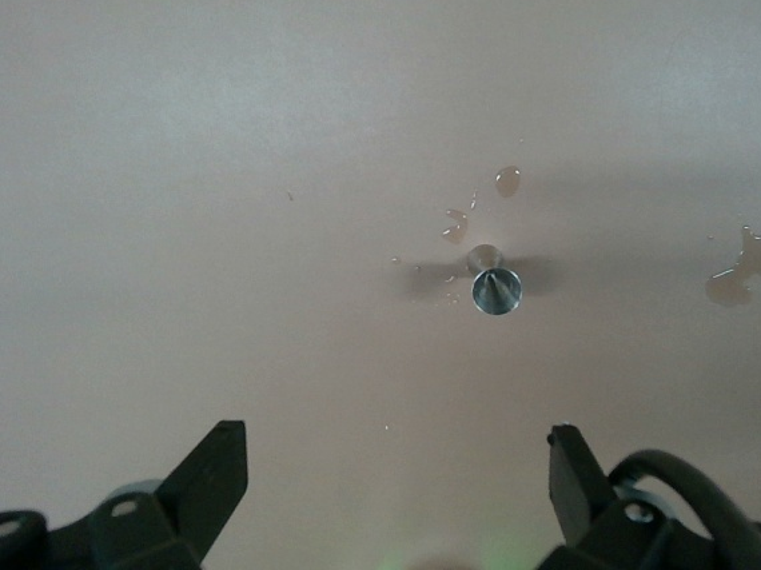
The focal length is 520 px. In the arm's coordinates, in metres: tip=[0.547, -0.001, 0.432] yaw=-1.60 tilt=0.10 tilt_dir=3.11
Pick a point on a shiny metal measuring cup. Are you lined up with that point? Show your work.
Shiny metal measuring cup: at (494, 289)
Where the gripper would land: (422, 237)
Offset right in the image ≈ 0.071 m
Offset up in the image ≈ -0.036 m
Image right, in the arm's axes = (cos(yaw), sin(yaw)) = (cos(-1.60), sin(-1.60)) = (-0.029, -1.000)
Image up, in the arm's axes = (-sin(yaw), cos(yaw)) = (1.000, -0.029)
Move = offset right × image right + offset up × image up = 0.071 × (-0.029, -1.000) + (-0.036) × (1.000, -0.029) = (-0.038, -0.070) m
New position = tip + move = (0.547, -0.001) + (-0.038, -0.070) = (0.509, -0.071) m
Distance to move = √((-0.038)² + (-0.070)²) = 0.080 m
Lined up (within 0.02 m)? 0.080 ≥ 0.02, so no
